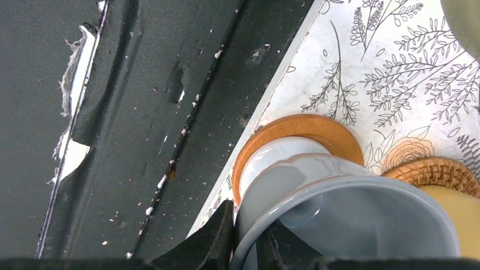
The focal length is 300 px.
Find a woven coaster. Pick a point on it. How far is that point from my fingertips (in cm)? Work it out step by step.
Where the fingertips would meet: at (245, 205), depth: about 14.9 cm
Woven coaster: at (442, 172), depth: about 21.4 cm
Forward = object depth - fingertip depth = 21.4 - 14.9 = 6.5 cm
Right of the fingertips: about 14.2 cm
Down from the fingertips: about -1.5 cm
Straight-line distance = sqrt(forward^2 + right^2 + down^2) = sqrt(6.5^2 + 14.2^2 + (-1.5)^2) = 15.7 cm
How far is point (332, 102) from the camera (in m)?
0.185
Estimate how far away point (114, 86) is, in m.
0.164
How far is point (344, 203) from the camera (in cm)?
16.3
